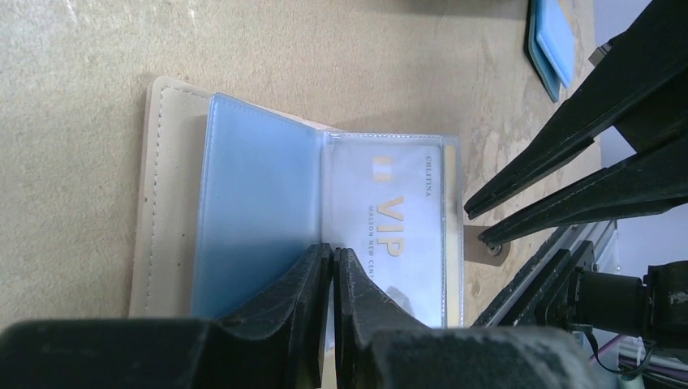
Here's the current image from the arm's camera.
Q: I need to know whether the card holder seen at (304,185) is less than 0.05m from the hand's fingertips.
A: Yes.
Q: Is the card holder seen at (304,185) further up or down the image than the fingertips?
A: Up.
